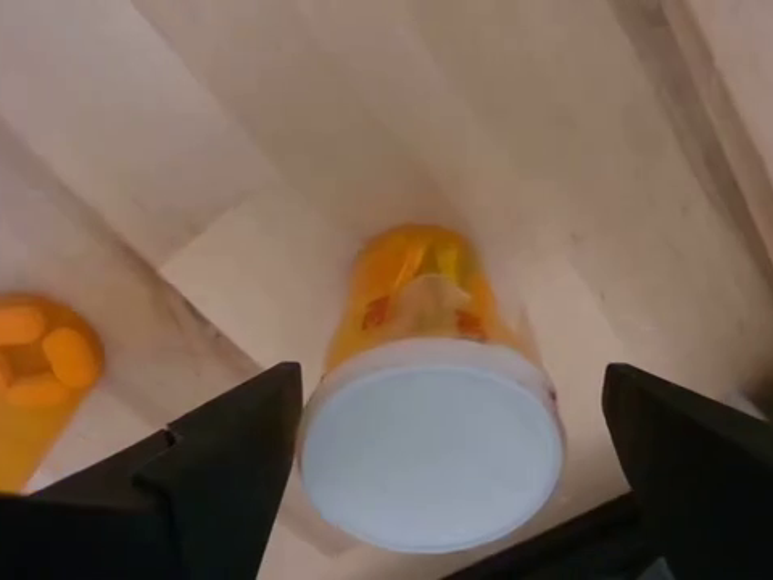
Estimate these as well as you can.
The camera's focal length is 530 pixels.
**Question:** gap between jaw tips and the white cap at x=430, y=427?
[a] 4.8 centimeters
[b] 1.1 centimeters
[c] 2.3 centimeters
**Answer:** [c]

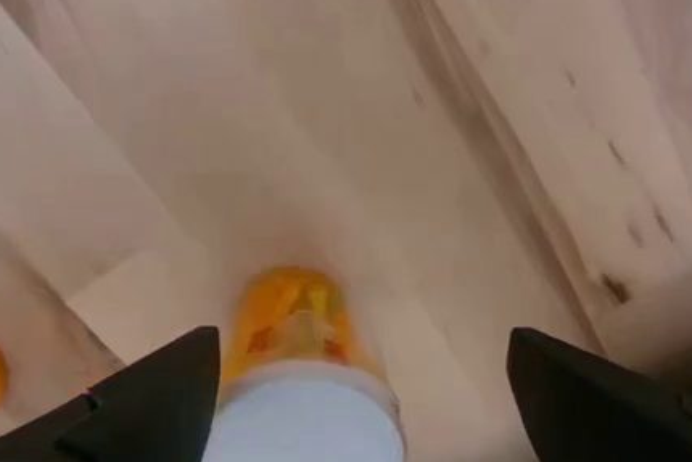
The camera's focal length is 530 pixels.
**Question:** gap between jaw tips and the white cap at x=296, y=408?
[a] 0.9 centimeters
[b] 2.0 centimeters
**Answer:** [b]

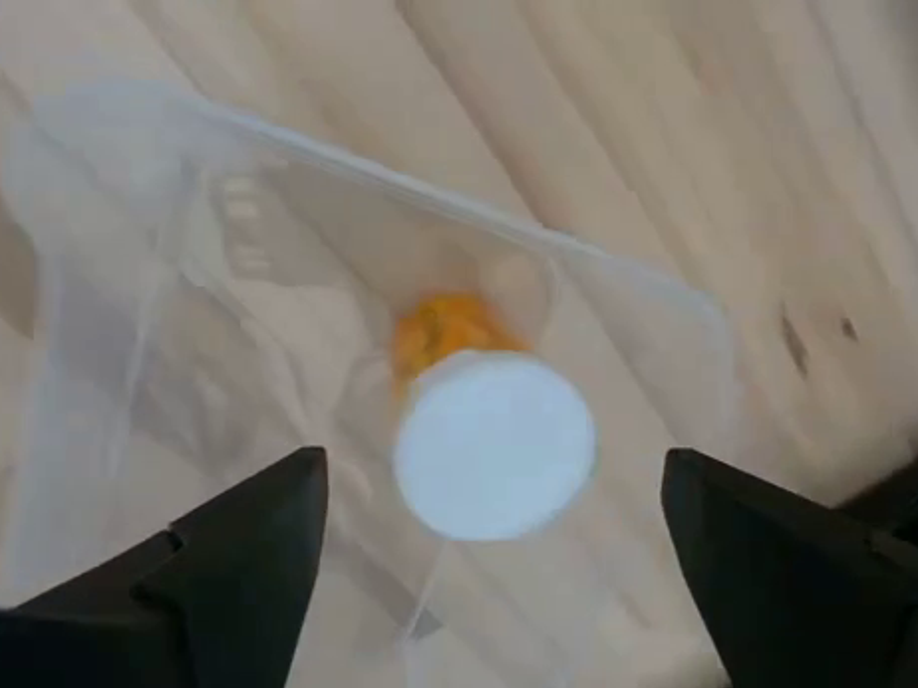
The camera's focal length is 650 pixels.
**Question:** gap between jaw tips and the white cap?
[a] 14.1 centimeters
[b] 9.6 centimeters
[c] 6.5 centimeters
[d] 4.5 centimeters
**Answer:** [d]

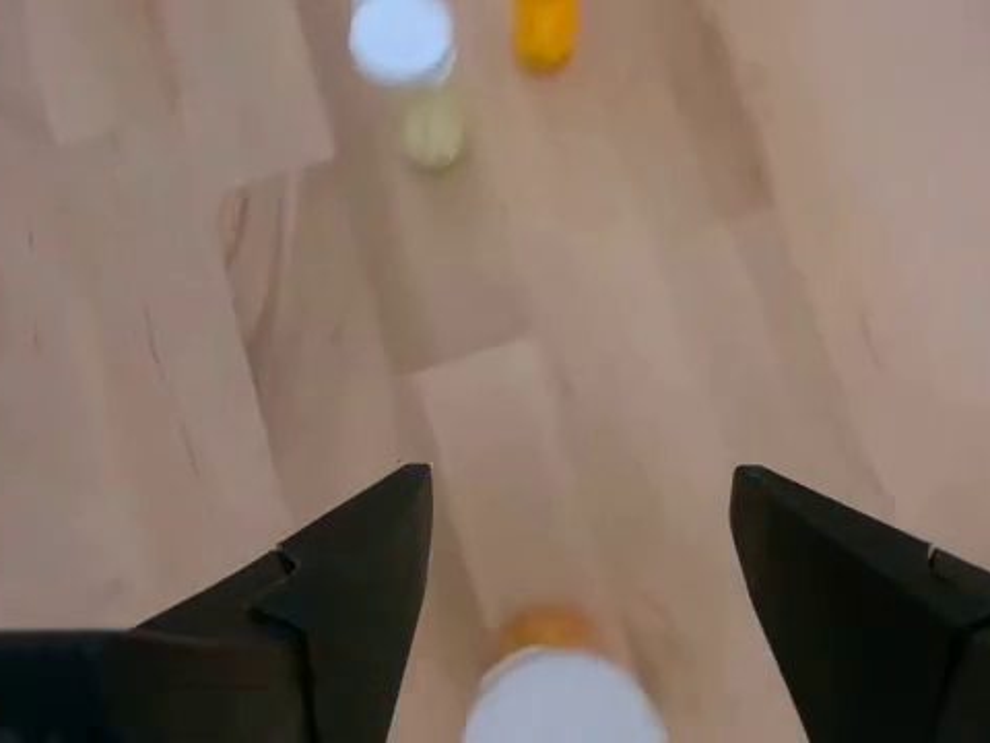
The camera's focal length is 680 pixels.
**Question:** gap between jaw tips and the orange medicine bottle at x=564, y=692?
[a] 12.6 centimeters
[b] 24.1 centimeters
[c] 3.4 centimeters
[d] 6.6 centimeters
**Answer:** [d]

